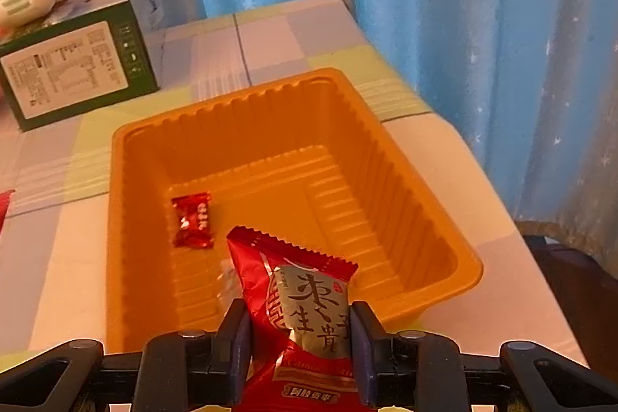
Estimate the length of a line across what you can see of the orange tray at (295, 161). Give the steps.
True size ≈ 22.5 cm
Opposite edges: (108, 219), (432, 193)
Size in pixels = √((432 - 108)² + (219 - 193)²) = 325 px
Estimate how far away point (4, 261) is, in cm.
41.9
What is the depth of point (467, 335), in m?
0.302
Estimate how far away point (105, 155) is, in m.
0.518
